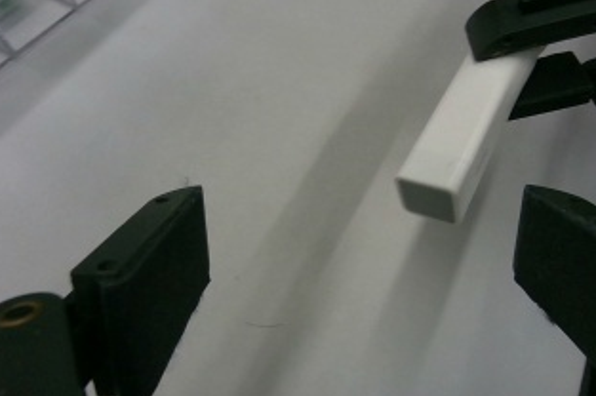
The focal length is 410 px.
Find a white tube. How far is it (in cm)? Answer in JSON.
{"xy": [440, 174], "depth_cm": 12.3}
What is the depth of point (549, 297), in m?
0.089
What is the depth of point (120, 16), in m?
0.227
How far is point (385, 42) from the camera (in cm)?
24.6
